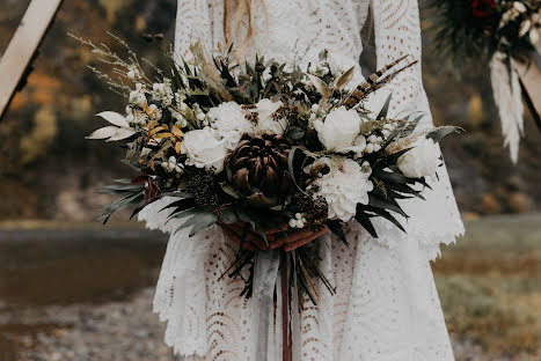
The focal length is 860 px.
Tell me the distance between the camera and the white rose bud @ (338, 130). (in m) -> 1.42 m
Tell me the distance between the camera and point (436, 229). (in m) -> 1.60 m
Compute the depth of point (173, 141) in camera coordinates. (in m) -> 1.49 m
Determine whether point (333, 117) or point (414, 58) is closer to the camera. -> point (333, 117)
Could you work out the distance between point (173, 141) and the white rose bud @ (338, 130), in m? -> 0.29 m
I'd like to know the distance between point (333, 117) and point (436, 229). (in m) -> 0.33 m
